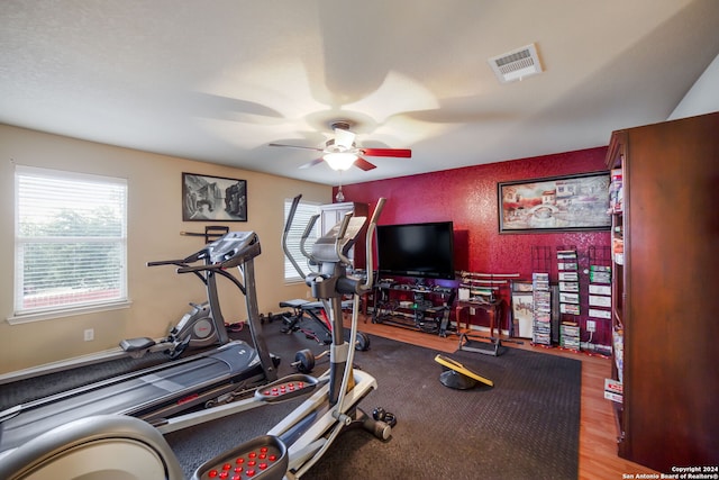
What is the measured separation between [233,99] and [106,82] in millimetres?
807

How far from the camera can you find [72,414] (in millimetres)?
2129

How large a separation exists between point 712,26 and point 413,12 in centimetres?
153

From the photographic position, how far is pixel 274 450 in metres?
1.58

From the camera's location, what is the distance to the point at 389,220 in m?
5.44

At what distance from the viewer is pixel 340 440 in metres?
2.04

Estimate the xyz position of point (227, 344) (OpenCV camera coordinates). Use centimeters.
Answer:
(-145, 114, 332)

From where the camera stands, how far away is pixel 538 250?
404 centimetres

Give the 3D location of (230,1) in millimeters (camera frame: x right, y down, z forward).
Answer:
(-594, -1100, 1401)

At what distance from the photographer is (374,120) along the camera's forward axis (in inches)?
109

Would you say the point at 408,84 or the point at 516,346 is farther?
the point at 516,346

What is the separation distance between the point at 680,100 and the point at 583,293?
2218 millimetres

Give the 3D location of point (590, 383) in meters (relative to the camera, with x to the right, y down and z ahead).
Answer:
(2.14, 1.33, 2.81)

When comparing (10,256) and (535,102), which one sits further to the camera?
(10,256)

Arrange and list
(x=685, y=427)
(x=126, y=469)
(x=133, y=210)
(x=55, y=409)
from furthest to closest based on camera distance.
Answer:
(x=133, y=210)
(x=55, y=409)
(x=685, y=427)
(x=126, y=469)

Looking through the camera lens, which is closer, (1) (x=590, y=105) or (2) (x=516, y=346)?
(1) (x=590, y=105)

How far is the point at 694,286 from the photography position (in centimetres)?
157

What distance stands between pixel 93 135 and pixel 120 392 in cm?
256

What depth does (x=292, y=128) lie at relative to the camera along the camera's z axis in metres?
2.96

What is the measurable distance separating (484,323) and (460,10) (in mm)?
3964

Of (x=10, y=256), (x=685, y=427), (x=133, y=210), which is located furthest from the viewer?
(x=133, y=210)

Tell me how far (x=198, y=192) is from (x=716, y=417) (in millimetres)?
5113

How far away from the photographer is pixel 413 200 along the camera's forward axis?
513 cm
